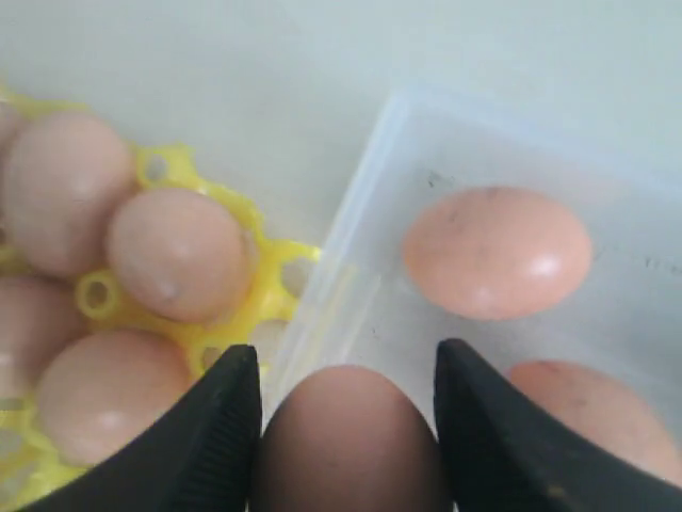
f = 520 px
Suppose two copies of the brown egg at pixel (493, 253) slid sideways at the same speed in opposite directions. Which way, left or right, is the one that exits the photo first going? -> Right.
Suppose the picture is spun 180°: on which side of the brown egg at pixel (493, 253) does the smooth orange-brown egg at pixel (114, 381) land, left or right? -> Right.
Suppose a fan blew on the smooth orange-brown egg at pixel (114, 381) from the side that faces the centre of the picture. Which way would it get pushed, left or right? -> Left.
